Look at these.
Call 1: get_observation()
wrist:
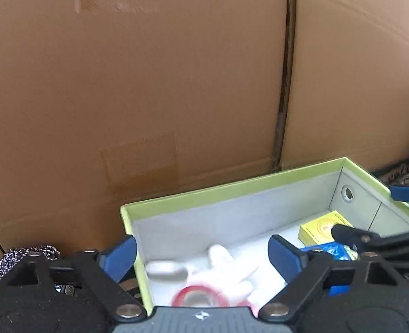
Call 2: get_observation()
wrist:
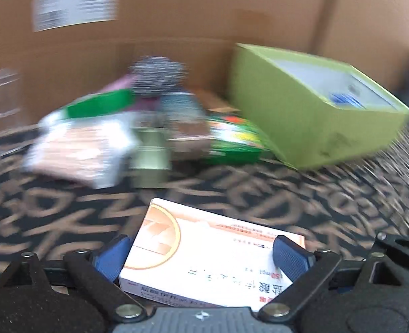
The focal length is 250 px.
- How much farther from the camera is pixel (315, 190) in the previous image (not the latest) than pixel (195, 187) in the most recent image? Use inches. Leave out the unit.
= 2.9
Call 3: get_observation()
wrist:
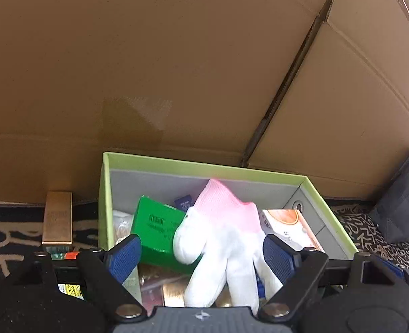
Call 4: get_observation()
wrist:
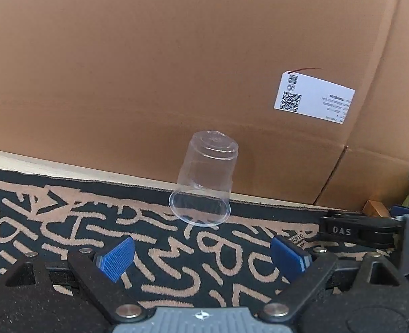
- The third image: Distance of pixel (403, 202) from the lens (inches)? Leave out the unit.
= 18.9
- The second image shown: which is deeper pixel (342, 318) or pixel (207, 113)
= pixel (207, 113)
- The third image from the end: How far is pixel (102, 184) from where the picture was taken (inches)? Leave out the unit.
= 7.5
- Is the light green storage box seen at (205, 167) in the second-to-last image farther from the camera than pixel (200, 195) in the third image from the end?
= Yes.
